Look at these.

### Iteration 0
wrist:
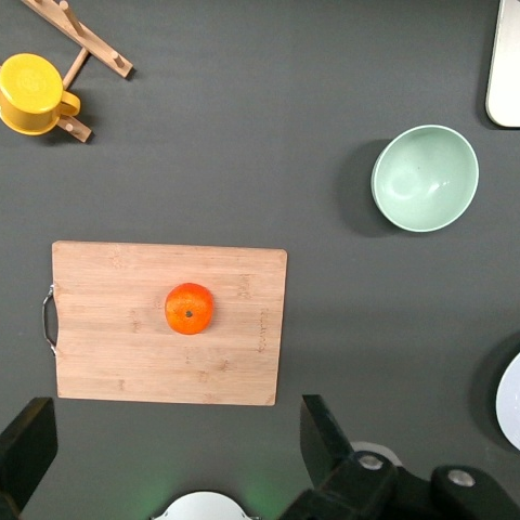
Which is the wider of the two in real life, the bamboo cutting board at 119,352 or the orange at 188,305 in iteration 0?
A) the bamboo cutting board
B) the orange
A
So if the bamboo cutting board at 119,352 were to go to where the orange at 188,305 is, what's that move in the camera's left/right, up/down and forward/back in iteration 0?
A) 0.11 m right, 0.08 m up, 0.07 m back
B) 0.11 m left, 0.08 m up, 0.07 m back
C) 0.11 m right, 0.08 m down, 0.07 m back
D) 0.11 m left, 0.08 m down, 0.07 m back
A

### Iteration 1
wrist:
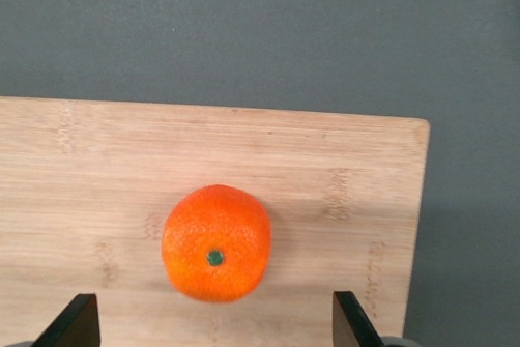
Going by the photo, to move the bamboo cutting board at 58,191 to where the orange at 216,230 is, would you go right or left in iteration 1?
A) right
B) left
A
